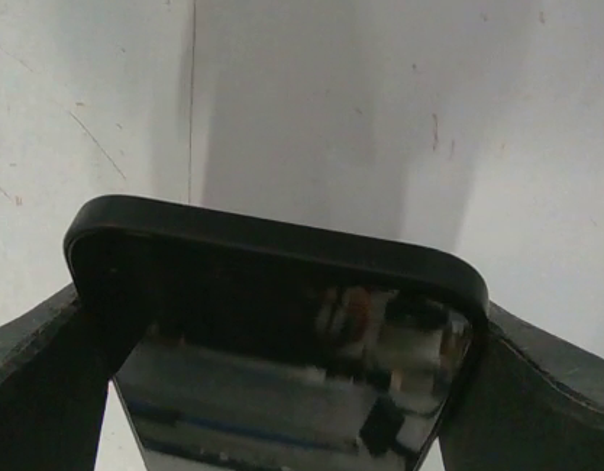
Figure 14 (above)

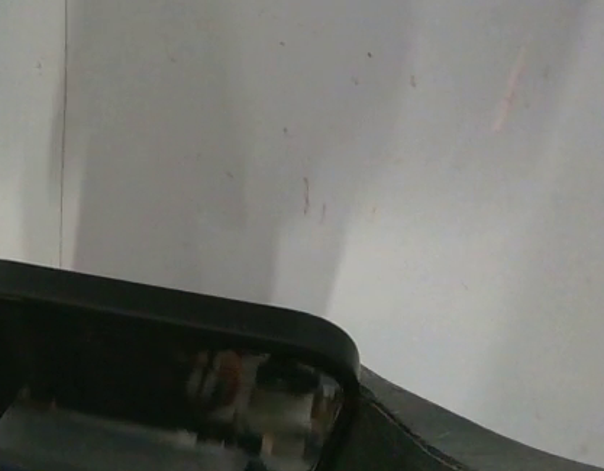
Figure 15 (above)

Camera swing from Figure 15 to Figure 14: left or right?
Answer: left
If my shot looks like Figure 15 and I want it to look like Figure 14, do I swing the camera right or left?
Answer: left
